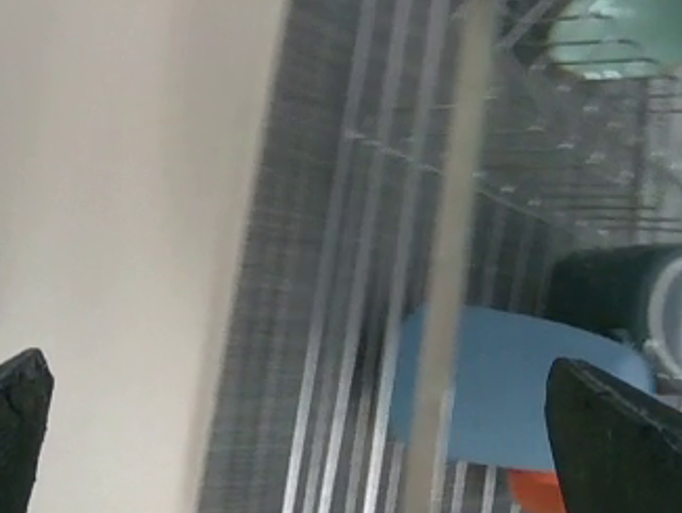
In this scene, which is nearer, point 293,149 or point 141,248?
point 141,248

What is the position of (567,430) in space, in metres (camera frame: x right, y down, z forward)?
(0.038, 0.029, 0.138)

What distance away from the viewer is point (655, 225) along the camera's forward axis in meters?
0.65

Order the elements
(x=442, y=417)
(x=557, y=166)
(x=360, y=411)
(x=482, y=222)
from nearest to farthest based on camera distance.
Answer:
(x=442, y=417)
(x=360, y=411)
(x=482, y=222)
(x=557, y=166)

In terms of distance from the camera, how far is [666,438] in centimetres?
10.2

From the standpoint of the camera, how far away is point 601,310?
45.9cm

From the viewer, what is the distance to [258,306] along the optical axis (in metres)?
0.37

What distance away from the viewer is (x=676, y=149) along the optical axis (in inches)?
25.32

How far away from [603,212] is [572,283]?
0.15 m

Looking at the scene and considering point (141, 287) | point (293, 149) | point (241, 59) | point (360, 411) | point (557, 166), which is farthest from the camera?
point (557, 166)

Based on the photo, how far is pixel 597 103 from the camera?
1.973 ft

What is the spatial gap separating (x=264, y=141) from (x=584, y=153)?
0.30 metres

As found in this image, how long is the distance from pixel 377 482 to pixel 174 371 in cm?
15.9

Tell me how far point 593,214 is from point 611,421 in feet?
1.67

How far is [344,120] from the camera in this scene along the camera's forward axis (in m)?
0.41

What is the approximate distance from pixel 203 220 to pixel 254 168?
0.05 meters

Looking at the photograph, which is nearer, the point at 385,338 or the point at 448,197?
the point at 448,197

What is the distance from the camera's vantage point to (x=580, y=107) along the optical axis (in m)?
0.58

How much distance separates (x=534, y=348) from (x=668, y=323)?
11.5 cm

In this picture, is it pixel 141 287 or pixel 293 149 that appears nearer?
pixel 141 287

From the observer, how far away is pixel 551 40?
1.559 feet

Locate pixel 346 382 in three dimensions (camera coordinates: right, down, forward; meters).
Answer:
(0.003, 0.064, 0.417)

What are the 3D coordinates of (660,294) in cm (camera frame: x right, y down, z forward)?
(16.9, 2.0, 43.6)
